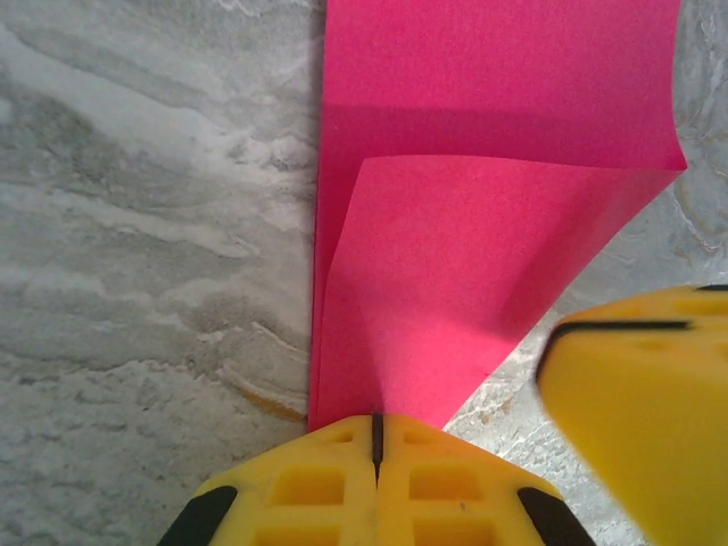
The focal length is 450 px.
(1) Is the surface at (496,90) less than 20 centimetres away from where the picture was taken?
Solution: Yes
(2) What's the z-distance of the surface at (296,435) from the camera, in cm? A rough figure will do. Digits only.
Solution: 8
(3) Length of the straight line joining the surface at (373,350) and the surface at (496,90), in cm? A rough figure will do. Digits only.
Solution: 6
